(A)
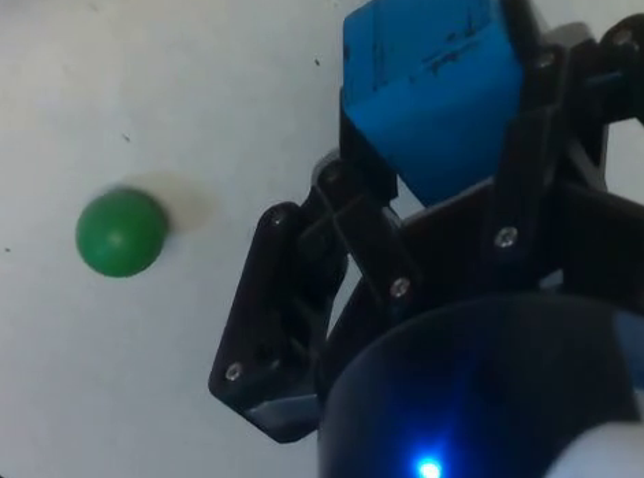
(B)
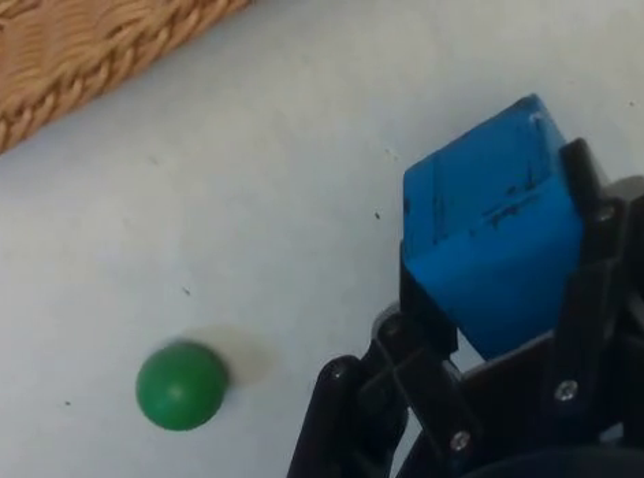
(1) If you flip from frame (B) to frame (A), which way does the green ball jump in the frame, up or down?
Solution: up
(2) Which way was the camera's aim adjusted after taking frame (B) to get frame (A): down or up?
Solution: down
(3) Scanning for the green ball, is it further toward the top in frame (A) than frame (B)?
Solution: yes
